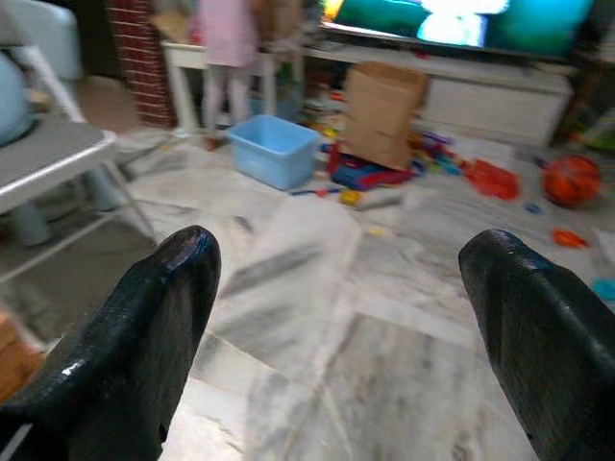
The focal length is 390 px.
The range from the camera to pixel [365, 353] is 93.3 centimeters.
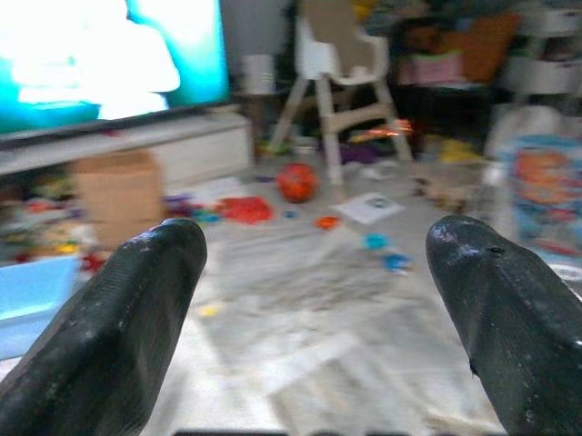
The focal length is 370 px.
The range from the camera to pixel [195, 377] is 94.2 centimeters.
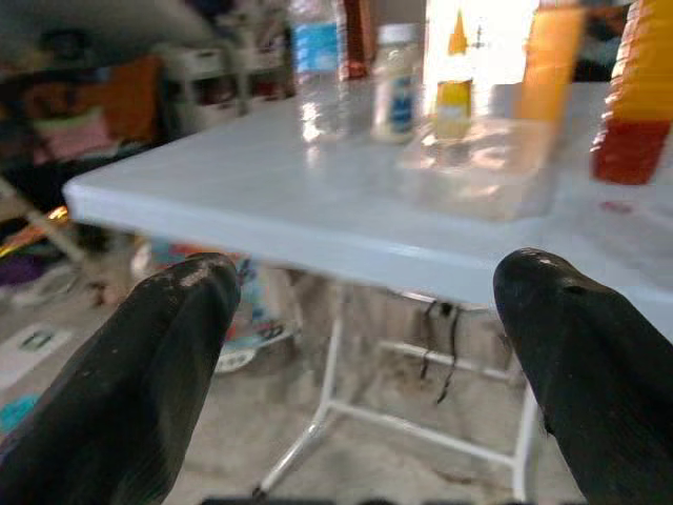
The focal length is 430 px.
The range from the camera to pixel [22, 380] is 115.8 centimeters.
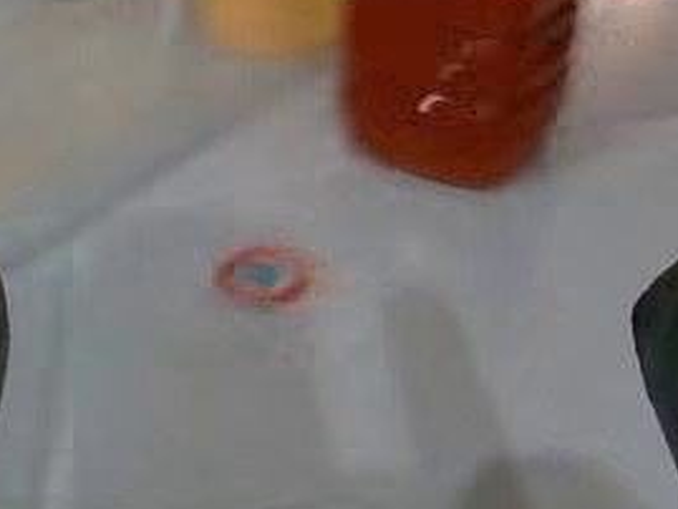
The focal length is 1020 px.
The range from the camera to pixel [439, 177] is 27.9 centimeters.
